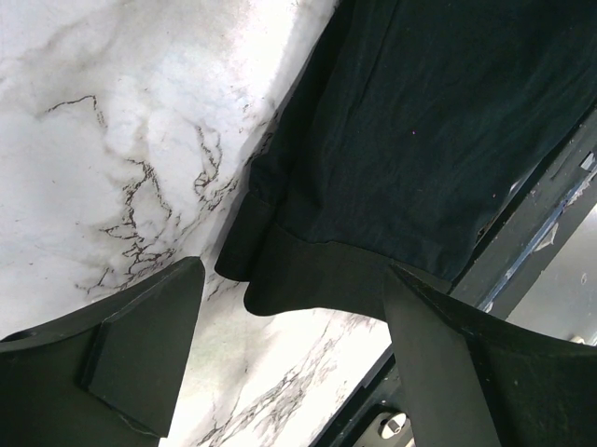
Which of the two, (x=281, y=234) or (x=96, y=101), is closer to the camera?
(x=96, y=101)

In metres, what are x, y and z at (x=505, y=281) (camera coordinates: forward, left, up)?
(0.341, -0.192, -0.051)

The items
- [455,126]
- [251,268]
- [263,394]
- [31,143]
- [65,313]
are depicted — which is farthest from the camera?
[263,394]

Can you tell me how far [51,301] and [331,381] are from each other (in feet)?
0.618

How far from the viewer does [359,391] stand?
29.5 centimetres

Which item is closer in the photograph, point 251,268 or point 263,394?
point 251,268

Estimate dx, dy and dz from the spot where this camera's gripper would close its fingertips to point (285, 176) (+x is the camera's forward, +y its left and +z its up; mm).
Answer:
(7, 0, 41)

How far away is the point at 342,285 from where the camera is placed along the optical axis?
20.1 cm

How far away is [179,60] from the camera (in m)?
0.125

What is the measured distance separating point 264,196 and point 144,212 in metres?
0.048

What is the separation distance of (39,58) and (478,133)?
205mm

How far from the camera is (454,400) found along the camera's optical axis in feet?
0.255

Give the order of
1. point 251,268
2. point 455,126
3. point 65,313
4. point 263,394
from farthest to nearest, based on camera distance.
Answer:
point 263,394, point 455,126, point 251,268, point 65,313

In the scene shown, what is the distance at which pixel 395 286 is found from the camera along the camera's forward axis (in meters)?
0.128

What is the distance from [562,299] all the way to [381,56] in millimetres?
450

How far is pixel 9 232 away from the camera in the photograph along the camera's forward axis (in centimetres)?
12.0

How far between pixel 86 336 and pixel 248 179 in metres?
0.099

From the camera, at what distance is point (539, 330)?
46.1 centimetres

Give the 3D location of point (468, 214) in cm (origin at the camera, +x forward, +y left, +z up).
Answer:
(23.3, -10.8, 0.9)

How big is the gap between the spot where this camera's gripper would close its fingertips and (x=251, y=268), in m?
0.028

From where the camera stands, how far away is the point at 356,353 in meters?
0.262

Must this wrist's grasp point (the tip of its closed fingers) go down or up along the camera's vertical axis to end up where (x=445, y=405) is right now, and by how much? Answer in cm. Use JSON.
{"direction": "down", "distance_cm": 2.2}

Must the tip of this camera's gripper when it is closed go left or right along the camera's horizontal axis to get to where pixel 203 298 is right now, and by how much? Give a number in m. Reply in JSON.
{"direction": "left", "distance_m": 0.039}

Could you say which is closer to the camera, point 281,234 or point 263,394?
point 281,234

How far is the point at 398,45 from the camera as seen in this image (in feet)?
0.519

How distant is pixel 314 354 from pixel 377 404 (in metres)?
0.116

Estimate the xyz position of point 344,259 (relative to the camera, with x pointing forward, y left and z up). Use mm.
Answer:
(193, -23, -17)
